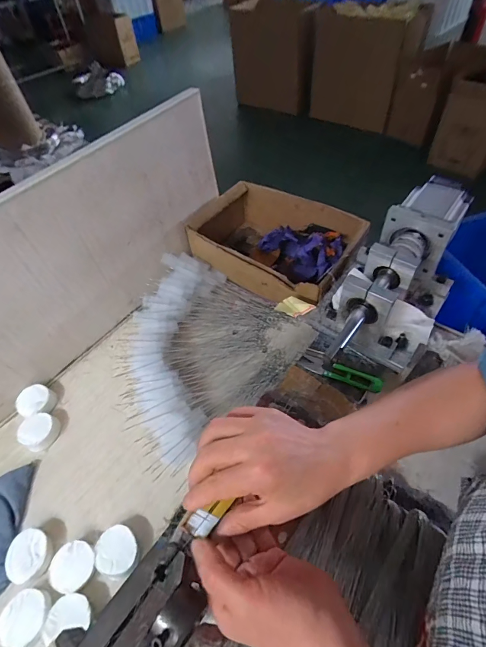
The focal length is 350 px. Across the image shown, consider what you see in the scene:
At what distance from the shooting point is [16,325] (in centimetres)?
48.4

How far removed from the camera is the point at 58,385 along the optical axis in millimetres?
557

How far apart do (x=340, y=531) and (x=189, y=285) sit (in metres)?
0.40

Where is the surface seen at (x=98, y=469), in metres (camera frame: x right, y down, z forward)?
(-0.196, 0.198, 0.473)

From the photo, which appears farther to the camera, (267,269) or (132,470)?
(267,269)

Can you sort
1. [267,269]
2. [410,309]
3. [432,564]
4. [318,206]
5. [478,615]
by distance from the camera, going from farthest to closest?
[318,206]
[267,269]
[410,309]
[432,564]
[478,615]

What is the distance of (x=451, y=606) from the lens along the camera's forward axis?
237mm

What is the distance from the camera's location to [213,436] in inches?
11.34

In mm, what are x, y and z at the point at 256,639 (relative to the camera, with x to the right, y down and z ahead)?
(9, 213, 235)

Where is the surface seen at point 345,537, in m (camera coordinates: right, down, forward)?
(0.108, 0.224, 0.366)

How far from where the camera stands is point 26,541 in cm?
40.3

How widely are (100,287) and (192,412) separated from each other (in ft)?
0.86

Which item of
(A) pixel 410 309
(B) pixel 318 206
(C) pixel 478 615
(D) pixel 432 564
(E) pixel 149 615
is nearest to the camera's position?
(C) pixel 478 615

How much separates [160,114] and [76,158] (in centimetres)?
14.5

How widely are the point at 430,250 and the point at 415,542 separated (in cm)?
35.9

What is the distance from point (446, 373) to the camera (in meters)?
0.34

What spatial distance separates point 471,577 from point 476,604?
1.6 centimetres

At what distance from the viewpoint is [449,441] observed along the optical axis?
32.2 cm

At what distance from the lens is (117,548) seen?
0.40m

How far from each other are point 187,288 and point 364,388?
12.41 inches

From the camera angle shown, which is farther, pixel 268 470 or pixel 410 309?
pixel 410 309

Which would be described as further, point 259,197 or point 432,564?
point 259,197

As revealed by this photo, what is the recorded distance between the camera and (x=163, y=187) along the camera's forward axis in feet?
1.91
